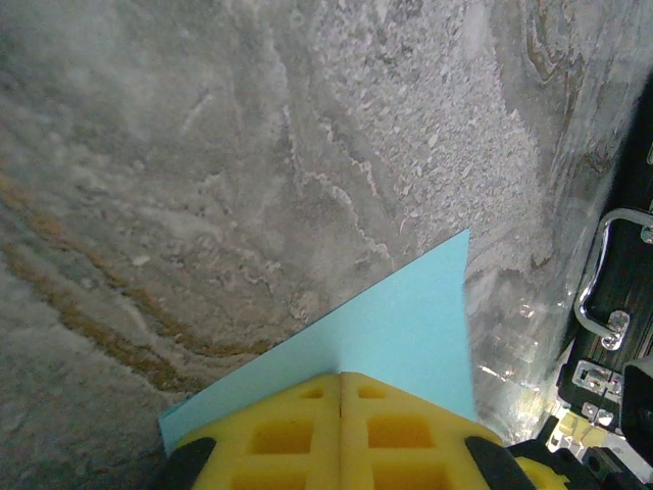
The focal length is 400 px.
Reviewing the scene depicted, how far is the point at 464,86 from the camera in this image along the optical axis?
0.096 meters

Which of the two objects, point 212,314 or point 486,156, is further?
point 486,156

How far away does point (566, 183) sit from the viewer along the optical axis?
0.197 m

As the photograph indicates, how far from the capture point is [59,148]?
0.134 feet

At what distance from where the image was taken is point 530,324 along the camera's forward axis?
0.231 m

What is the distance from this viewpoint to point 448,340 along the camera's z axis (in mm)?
140

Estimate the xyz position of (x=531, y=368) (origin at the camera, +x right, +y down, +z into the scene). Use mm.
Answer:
(141, 87, 281)

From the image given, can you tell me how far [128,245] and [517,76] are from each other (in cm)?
11.6

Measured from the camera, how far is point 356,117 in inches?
2.83

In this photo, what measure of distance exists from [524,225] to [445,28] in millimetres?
107

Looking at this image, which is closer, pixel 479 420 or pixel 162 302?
pixel 162 302

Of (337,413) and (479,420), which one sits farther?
(479,420)

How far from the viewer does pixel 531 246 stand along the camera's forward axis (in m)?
0.183

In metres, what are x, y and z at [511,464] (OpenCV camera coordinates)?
(0.026, 0.031, 0.056)

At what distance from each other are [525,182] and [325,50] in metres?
0.116

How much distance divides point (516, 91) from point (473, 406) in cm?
14.7

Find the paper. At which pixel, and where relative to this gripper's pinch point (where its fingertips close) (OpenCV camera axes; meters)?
(408, 327), offset (0.021, -0.012, 0.021)

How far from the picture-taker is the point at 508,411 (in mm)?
269
